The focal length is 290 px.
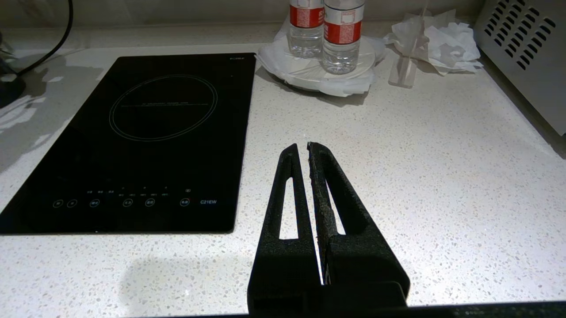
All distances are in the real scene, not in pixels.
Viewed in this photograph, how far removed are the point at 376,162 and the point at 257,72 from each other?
11.96 inches

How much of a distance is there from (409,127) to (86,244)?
1.562ft

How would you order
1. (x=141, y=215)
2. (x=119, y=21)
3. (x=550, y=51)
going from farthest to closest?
(x=119, y=21) → (x=550, y=51) → (x=141, y=215)

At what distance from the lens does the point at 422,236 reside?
332 millimetres

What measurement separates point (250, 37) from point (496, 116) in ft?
1.64

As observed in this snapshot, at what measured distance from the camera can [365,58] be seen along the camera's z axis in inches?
20.43

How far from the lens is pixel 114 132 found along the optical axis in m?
0.46

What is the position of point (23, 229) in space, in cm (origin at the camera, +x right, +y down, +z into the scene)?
(-32.0, 8.8, 34.8)

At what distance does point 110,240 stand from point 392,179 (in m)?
0.37

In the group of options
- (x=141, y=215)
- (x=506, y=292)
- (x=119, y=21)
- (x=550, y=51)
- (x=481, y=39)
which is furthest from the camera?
(x=119, y=21)

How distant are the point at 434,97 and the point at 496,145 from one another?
0.421 feet

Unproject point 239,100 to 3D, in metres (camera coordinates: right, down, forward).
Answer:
(-0.078, -0.102, 0.506)

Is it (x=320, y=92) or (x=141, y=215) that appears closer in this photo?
(x=141, y=215)

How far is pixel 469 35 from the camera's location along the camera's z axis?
56.2 cm

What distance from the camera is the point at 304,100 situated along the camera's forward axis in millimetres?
506

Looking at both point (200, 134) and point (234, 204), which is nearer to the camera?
point (234, 204)

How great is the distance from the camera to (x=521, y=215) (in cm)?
34.6

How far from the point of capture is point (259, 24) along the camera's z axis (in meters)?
0.63

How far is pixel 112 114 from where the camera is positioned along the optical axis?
0.49 meters

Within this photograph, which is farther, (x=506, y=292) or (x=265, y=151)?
(x=265, y=151)

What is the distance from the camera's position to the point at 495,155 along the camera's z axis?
0.41 m

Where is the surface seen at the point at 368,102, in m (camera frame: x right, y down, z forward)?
(0.148, -0.098, 0.497)

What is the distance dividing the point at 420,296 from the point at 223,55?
552 millimetres
